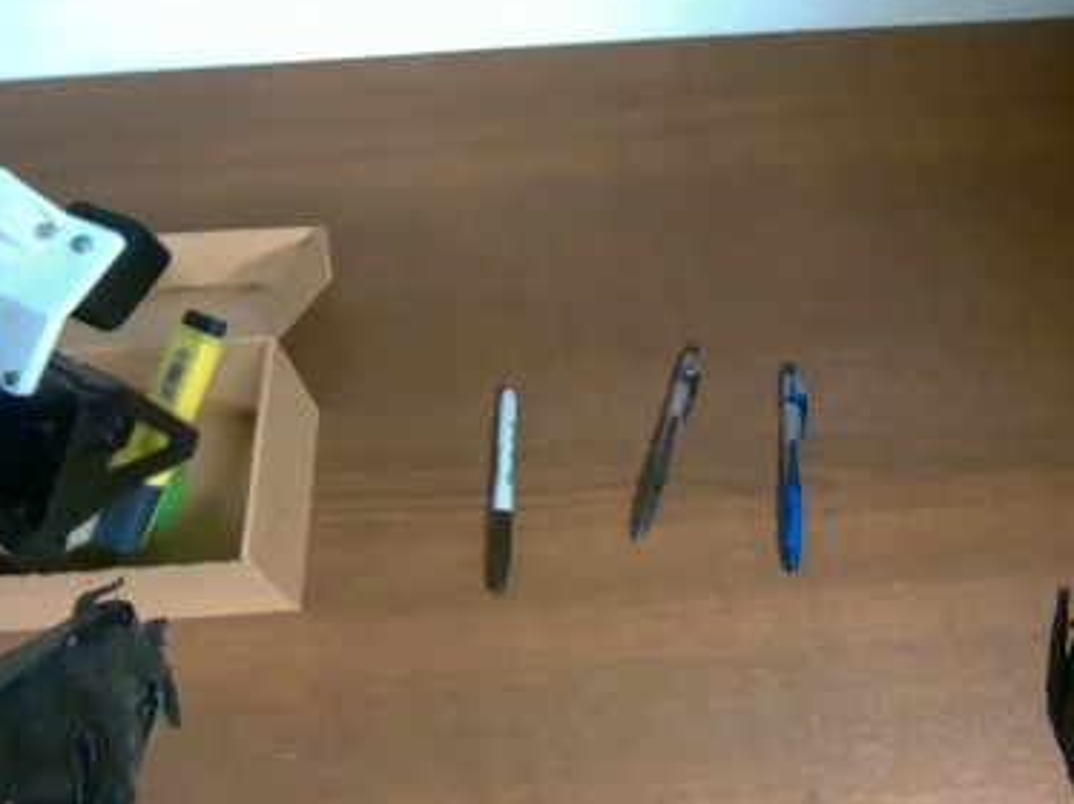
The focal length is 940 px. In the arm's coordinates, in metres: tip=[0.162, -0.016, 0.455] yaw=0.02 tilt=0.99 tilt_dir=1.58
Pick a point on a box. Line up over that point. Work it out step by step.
Box: at (225, 567)
Where the gripper would land: below the image
Offset right in the image: about -0.192 m
Offset up in the image: about 0.118 m
Image right, in the arm's axes = (cos(yaw), sin(yaw)) = (cos(0.02), sin(0.02)) = (1.000, 0.020)
Image up, in the arm's axes = (-sin(yaw), cos(yaw)) = (-0.020, 1.000)
Move = offset right * image right + offset up * image up = -0.192 * (1.000, 0.020) + 0.118 * (-0.020, 1.000) = (-0.194, 0.114) m
Target = tip + move = (0.162, -0.016) + (-0.194, 0.114) = (-0.032, 0.098) m
Length of the move = sqrt((-0.194)^2 + 0.114^2) = 0.225 m
Lined up already (within 0.02 m)? 0.225 >= 0.02, so no
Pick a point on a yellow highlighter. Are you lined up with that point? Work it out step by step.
Yellow highlighter: at (193, 354)
Where the gripper would land: below the image
Offset right in the image: about -0.203 m
Offset up in the image: about 0.202 m
Image right, in the arm's axes = (cos(yaw), sin(yaw)) = (cos(0.02), sin(0.02)) = (1.000, 0.020)
Image up, in the arm's axes = (-sin(yaw), cos(yaw)) = (-0.020, 1.000)
Move = offset right * image right + offset up * image up = -0.203 * (1.000, 0.020) + 0.202 * (-0.020, 1.000) = (-0.207, 0.198) m
Target = tip + move = (0.162, -0.016) + (-0.207, 0.198) = (-0.045, 0.182) m
Length of the move = sqrt((-0.207)^2 + 0.198^2) = 0.286 m
Lined up (within 0.02 m)? 0.286 >= 0.02, so no
